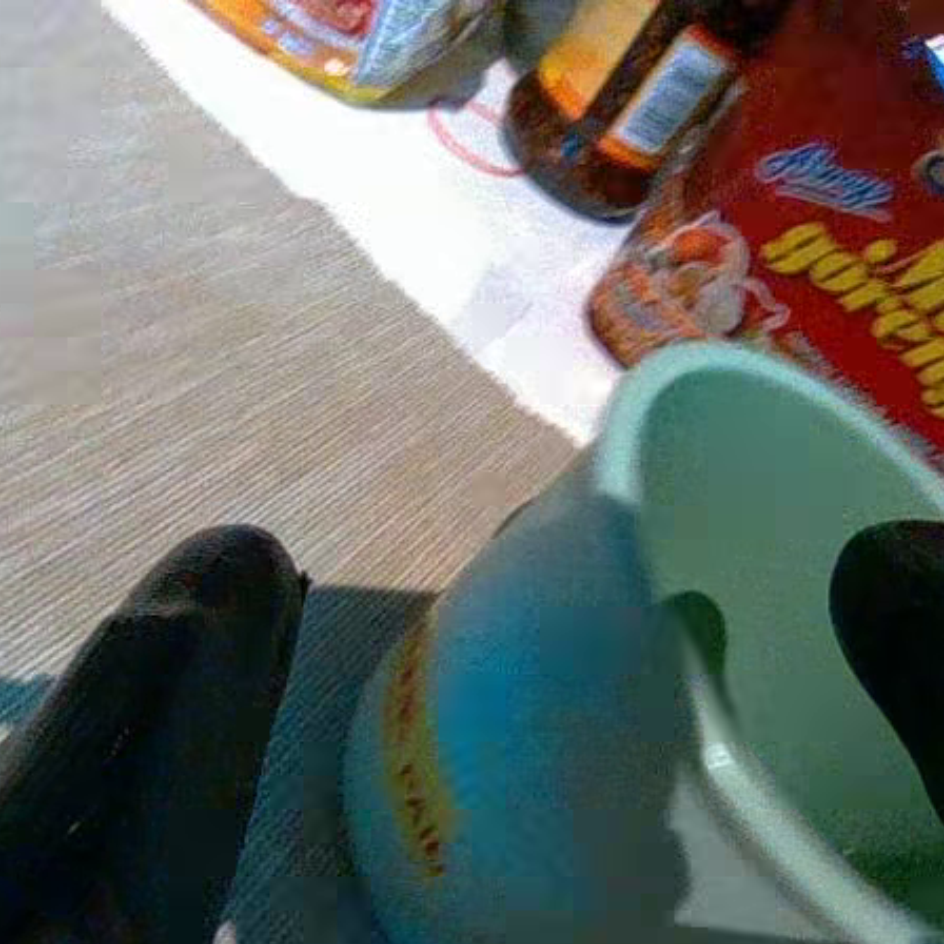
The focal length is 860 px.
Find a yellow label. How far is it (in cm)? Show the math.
Pixel: (424, 812)
Opposite edges: (402, 642), (428, 877)
Span in the image = √((428 - 402)² + (877 - 642)²) = 236 px
True span ≈ 3.3 cm
Depth = focal length · true span / span in the image = 860 · 3.3 / 236 = 12.0 cm
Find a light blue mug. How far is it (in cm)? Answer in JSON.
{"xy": [635, 791], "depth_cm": 8.6}
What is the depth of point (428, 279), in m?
0.230
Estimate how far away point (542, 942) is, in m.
0.101
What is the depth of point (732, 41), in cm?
25.2
